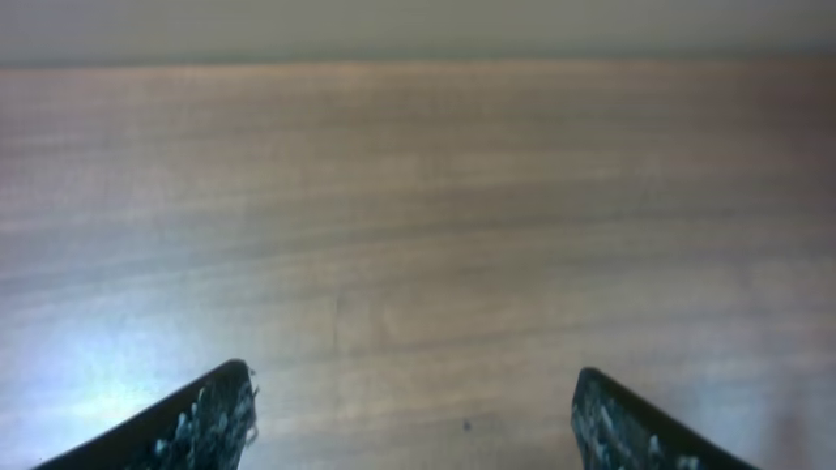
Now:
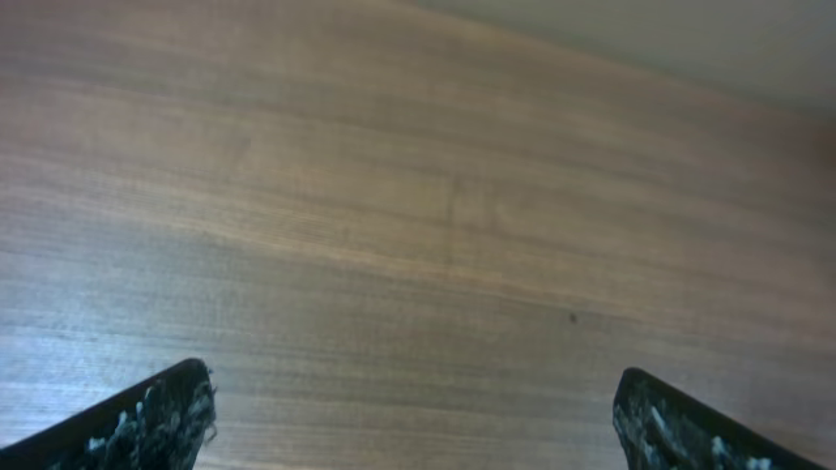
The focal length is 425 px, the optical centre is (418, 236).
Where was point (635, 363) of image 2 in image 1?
[529, 458]
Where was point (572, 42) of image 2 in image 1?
[461, 52]
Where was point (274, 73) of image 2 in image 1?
[138, 221]
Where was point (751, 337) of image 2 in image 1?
[651, 386]
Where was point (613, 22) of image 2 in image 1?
[497, 24]
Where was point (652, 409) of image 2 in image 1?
on the gripper
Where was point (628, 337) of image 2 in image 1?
[523, 430]
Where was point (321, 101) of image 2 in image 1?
[191, 241]
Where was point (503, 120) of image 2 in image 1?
[385, 197]
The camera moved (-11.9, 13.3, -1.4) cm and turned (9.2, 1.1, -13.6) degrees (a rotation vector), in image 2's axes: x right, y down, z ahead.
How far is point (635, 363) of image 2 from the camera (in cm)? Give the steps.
In image 1: (529, 458)
Lens distortion: small
With the camera's turn undone = (529, 458) rotated by (-9.2, -1.1, 13.6) degrees = (462, 574)
Shift in y = 574 − 363 = 211 px
Pixels from centre = 574 − 236 = 338 px
Depth = (focal length × move down − pixels from centre × move ahead) ÷ shift = (425 × 13.3 − 338 × (-1.4)) ÷ 211 = (5652.5 − (-473.2)) ÷ 211 = 6125.7 ÷ 211 = 29.0 cm
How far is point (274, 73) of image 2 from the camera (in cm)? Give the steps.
In image 1: (138, 221)
Lens distortion: small
With the camera's turn undone = (138, 221) rotated by (-9.2, -1.1, 13.6) degrees = (131, 222)
Shift in y = 222 − 73 = 149 px
Pixels from centre = 222 − 236 = -14 px
Depth = (focal length × move down − pixels from centre × move ahead) ÷ shift = (425 × 13.3 − (-14) × (-1.4)) ÷ 149 = (5652.5 − 19.6) ÷ 149 = 5632.9 ÷ 149 = 37.8 cm
